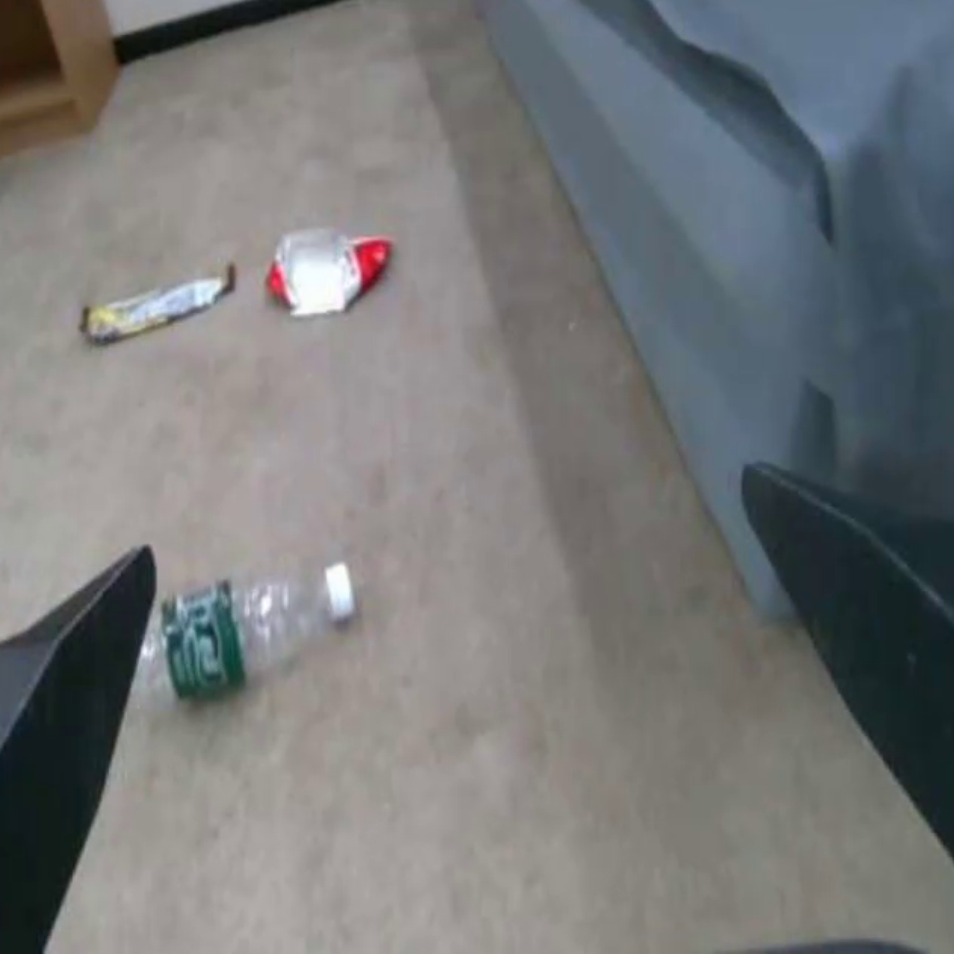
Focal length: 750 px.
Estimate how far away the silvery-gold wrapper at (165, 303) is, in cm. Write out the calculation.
Actual size ≈ 20.0 cm
Edge pixels: (82, 329), (234, 283)
Apparent size = sqrt((234 - 82)^2 + (329 - 283)^2) = 159 px
Depth = focal length * actual size / apparent size = 750 * 20.0 / 159 = 94.3 cm
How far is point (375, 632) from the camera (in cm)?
59.2
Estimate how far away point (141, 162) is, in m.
1.307
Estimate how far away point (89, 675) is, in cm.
10.3
